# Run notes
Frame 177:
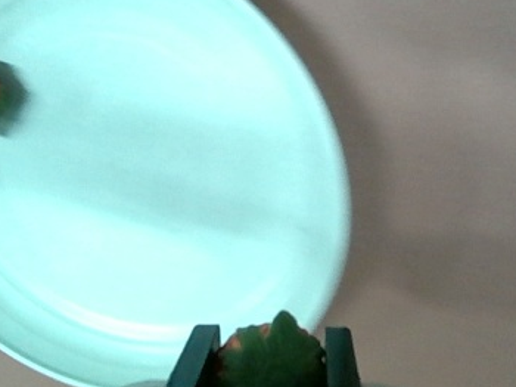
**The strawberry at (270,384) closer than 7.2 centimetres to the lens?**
nope

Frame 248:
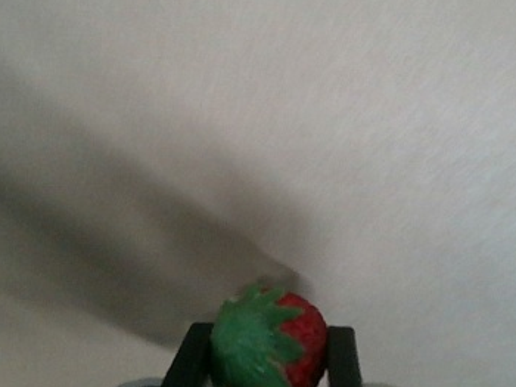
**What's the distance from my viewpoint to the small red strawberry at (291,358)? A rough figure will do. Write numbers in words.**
fourteen centimetres

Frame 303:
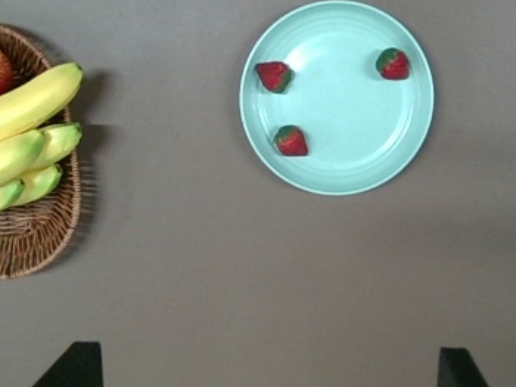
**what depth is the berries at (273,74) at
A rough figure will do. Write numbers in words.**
fifty-eight centimetres

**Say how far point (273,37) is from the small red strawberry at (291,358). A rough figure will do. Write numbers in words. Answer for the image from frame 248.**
eight centimetres

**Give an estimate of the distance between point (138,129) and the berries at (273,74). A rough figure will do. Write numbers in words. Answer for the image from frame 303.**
seventeen centimetres

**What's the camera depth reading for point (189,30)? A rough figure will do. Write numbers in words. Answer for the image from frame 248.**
fourteen centimetres

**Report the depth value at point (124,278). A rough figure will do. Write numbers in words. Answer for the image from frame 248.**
sixteen centimetres

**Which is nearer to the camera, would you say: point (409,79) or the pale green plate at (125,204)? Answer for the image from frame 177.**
point (409,79)

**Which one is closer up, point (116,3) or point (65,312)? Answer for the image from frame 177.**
point (116,3)

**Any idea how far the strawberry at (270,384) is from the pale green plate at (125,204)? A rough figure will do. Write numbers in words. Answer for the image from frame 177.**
thirteen centimetres

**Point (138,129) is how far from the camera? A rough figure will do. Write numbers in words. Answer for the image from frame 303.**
sixty-four centimetres

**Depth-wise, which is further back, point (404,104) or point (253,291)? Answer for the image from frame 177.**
point (253,291)

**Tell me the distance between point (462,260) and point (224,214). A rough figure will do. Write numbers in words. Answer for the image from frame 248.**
seven centimetres

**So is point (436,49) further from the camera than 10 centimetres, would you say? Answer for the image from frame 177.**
yep

